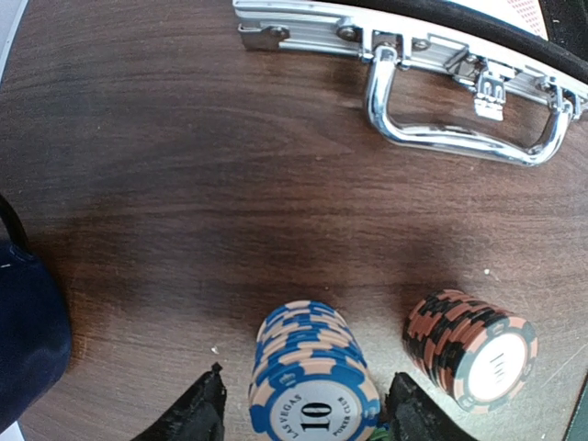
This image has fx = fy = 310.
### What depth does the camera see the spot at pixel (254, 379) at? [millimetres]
Close to 87 millimetres.

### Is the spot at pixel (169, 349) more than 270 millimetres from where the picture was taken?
Nope

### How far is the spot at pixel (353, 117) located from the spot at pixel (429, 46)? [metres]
Somewhere around 0.044 metres.

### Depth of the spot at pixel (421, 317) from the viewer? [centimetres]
The spot at pixel (421, 317) sits about 11.9 centimetres away.

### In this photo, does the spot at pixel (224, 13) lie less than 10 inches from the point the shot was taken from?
Yep

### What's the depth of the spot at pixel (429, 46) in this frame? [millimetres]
Depth: 96 millimetres.

